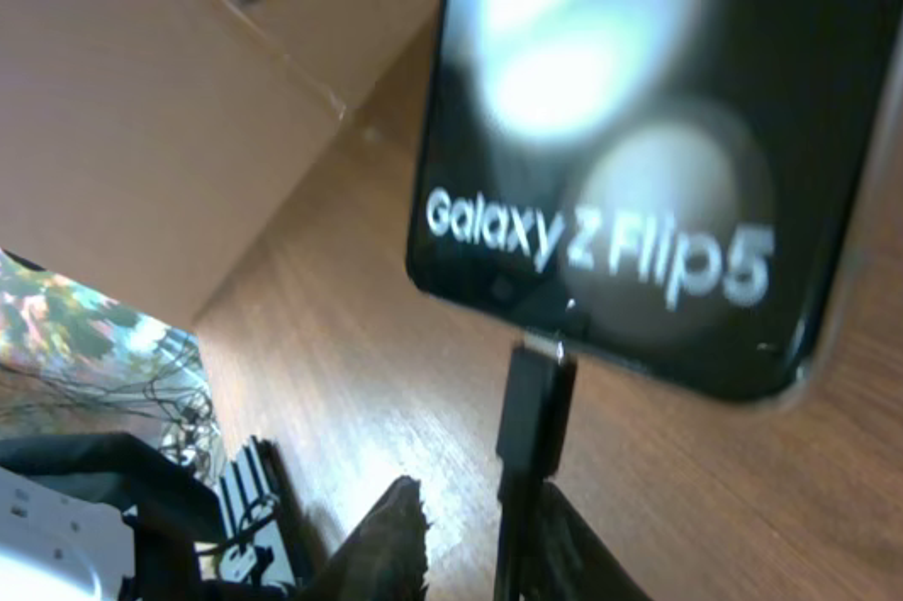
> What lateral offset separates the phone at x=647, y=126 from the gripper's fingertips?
21 mm to the right, approximately.
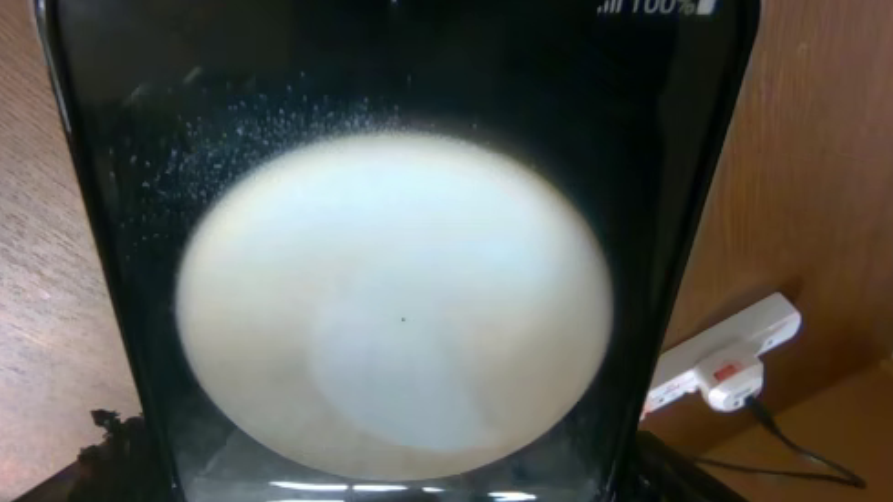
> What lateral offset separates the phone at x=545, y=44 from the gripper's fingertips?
16 mm to the right, approximately.
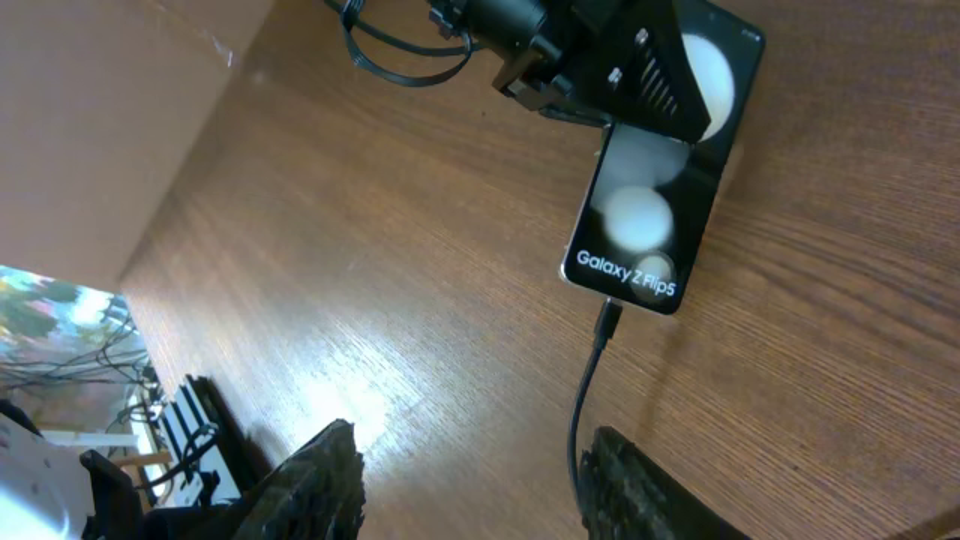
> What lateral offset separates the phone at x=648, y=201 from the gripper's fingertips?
81 mm to the right, approximately.
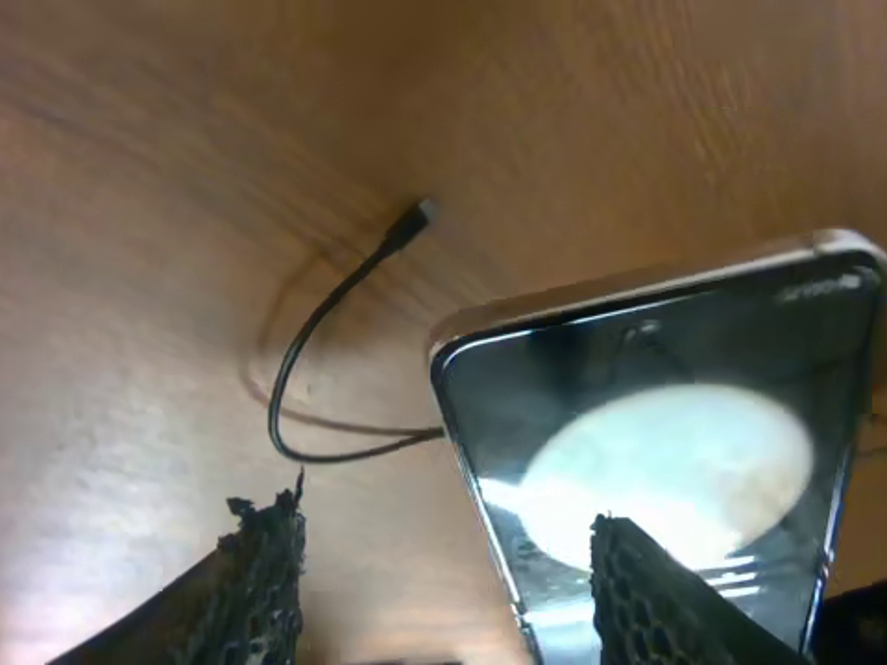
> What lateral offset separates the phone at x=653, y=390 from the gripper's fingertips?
33 mm to the right, approximately.
